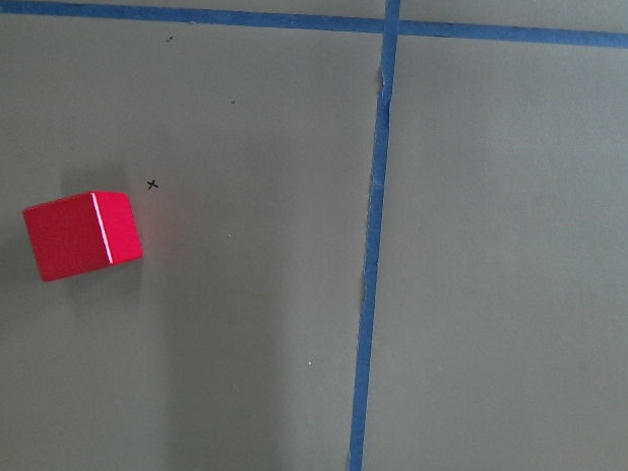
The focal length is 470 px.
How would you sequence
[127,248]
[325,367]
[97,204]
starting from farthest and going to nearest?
[325,367]
[127,248]
[97,204]

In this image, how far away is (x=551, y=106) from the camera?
1.079ft

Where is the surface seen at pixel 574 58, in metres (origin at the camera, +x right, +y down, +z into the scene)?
(0.183, -0.124, 0.326)

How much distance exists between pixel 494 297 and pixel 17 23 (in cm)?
40.2

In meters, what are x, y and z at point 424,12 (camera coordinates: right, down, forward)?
(0.078, -0.157, 0.329)

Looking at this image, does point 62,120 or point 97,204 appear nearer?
point 97,204

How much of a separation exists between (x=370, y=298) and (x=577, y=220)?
0.518 feet

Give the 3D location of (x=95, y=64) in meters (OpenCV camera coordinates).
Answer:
(-0.160, -0.125, 0.343)

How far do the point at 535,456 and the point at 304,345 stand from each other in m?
0.189

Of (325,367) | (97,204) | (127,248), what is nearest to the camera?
(97,204)

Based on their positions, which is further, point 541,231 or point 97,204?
point 541,231

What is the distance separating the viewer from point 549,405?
0.343 metres

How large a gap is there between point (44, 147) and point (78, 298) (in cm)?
11.6

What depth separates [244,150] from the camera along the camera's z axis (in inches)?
13.46

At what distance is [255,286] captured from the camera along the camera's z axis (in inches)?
13.72

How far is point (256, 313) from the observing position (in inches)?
13.77

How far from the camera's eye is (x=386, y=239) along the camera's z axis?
13.44 inches

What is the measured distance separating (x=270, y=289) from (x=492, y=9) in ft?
0.833

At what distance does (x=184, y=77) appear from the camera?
13.39 inches

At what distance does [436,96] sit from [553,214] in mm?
119

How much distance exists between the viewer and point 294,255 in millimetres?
346

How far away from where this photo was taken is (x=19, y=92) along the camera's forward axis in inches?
13.66
